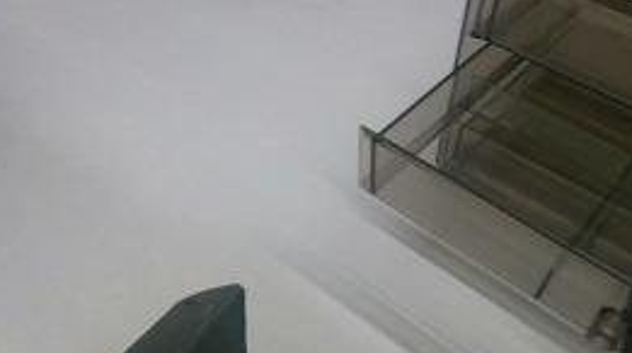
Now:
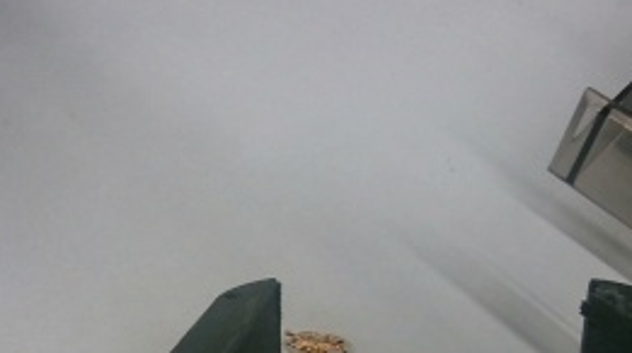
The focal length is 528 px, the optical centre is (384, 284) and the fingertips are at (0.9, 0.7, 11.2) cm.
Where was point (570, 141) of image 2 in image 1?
[363, 164]
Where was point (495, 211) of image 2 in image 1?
[332, 218]
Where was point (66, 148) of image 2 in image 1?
[1, 192]
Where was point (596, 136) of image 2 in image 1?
[376, 161]
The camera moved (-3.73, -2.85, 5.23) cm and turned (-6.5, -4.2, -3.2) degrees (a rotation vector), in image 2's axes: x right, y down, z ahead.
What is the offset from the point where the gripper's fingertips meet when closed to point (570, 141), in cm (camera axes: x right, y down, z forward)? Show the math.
In image 1: (363, 164)
Lens distortion: small
Without the rotation = (363, 164) rotated by (6.5, 4.2, 3.2) degrees = (410, 99)
Parallax in x = 410 - 570 = -160 px
Pixels from centre = 410 - 384 = 26 px
Depth = (focal length · move right - pixels from centre · move ahead) / parallax = (528 · (-3.73) - 26 · 5.23) / (-160) = (-1969.44 - 135.98) / (-160) = -2105.42 / (-160) = 13.2 cm
Right of the camera = (x - centre x) · depth / focal length = (570 - 384) · 13.2 / 528 = 4.6 cm
Down from the camera = (y - centre y) · depth / focal length = (141 - 284) · 13.2 / 528 = -3.6 cm
From the fingertips = (right, down, depth) - fingertips = (4.6, -3.6, 13.2) - (0.9, 0.7, 11.2) = (3.7, -4.3, 2.0) cm
Between the fingers? no
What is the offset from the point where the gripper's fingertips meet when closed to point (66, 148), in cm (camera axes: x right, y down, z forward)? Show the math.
In image 1: (1, 192)
Lens distortion: small
Without the rotation = (1, 192) rotated by (6.5, 4.2, 3.2) degrees = (55, 115)
Parallax in y = 115 - 148 = -33 px
Pixels from centre = 115 - 284 = -169 px
Depth = (focal length · move down - pixels from centre · move ahead) / parallax = (528 · (-2.85) - (-169) · 5.23) / (-33) = (-1504.8 - (-883.87)) / (-33) = -620.93 / (-33) = 18.8 cm
Right of the camera ≈ -11.5 cm
Down from the camera ≈ -4.9 cm
From the fingertips = (right, down, depth) - fingertips = (-11.5, -4.9, 18.8) - (0.9, 0.7, 11.2) = (-12.4, -5.6, 7.6) cm
Between the fingers? no
